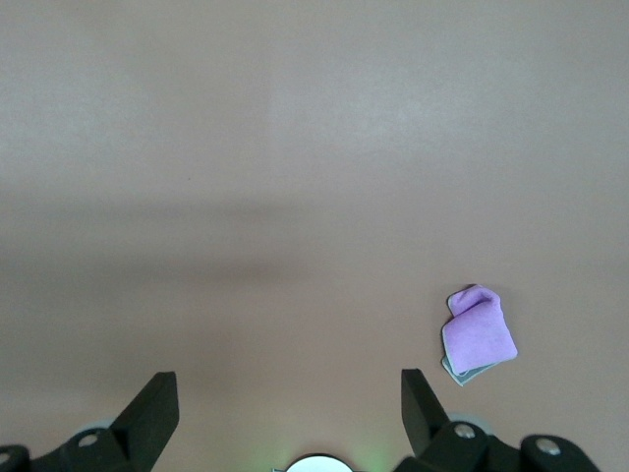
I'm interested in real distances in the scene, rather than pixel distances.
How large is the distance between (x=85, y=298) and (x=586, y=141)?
2.805 ft

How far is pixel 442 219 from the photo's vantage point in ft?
1.999

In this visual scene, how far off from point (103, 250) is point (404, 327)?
526 millimetres

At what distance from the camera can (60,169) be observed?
605 mm

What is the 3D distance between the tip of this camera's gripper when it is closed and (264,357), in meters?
0.535

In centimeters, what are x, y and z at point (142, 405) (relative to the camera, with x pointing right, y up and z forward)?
(-5.7, -5.5, 12.3)

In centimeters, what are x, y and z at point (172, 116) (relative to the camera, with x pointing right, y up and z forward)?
(-22.3, 18.7, 58.3)

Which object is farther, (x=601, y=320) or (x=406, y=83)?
(x=601, y=320)

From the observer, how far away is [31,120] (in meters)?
0.589

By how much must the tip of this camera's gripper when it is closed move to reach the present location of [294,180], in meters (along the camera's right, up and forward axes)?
(-0.025, 0.150, 0.437)

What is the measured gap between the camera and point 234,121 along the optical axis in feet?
1.912

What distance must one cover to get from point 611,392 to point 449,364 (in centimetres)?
29.8

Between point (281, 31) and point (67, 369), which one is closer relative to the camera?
point (281, 31)

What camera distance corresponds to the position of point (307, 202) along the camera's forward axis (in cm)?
60.8

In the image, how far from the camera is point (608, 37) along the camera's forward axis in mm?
542

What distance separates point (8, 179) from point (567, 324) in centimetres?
96.0

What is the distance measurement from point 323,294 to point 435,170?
270mm

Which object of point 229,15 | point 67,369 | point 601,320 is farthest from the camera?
point 67,369

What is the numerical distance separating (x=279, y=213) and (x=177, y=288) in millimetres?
219

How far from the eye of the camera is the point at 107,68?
570 millimetres

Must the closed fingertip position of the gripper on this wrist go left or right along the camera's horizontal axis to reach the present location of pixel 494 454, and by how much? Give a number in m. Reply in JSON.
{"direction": "right", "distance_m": 0.058}

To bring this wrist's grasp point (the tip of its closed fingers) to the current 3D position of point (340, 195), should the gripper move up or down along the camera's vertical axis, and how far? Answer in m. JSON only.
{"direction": "up", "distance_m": 0.127}

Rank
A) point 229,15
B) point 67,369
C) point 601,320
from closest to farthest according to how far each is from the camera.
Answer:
point 229,15
point 601,320
point 67,369

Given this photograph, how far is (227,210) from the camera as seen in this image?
2.015 feet

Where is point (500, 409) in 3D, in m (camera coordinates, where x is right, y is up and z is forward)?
(0.334, -0.312, 0.684)

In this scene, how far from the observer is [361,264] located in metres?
0.629

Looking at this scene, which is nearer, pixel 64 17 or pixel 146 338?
pixel 64 17
